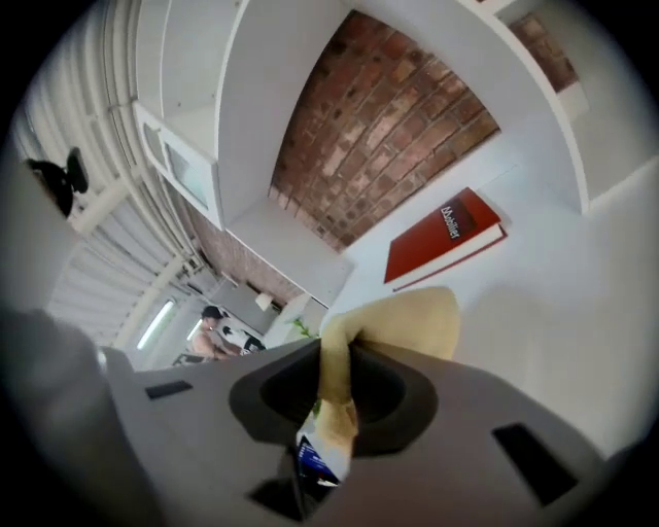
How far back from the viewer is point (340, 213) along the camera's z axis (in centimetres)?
63.6

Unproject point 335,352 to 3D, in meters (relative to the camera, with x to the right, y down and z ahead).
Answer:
(0.000, 0.061, 0.097)

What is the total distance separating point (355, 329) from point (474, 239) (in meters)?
0.239

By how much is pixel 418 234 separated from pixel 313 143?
451 millimetres

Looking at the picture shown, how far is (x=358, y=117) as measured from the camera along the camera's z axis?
13.65 inches

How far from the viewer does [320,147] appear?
1.508 feet

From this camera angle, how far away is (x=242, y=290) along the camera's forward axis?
2.184 metres

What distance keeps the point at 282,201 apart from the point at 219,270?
3067 mm

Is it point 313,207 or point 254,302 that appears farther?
point 254,302

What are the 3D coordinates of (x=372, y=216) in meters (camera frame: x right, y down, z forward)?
(0.146, -0.176, 0.580)

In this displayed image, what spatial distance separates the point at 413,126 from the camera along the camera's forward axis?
307mm

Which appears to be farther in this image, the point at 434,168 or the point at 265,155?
the point at 265,155

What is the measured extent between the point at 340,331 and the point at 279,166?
0.699m

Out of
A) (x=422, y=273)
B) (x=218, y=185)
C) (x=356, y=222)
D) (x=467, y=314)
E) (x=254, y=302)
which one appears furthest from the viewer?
(x=254, y=302)

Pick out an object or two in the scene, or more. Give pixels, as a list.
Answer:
- yellow cloth (407, 319)

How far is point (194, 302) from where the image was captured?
328.6 centimetres

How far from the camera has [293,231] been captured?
0.649m

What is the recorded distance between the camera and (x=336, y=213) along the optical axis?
2.120ft
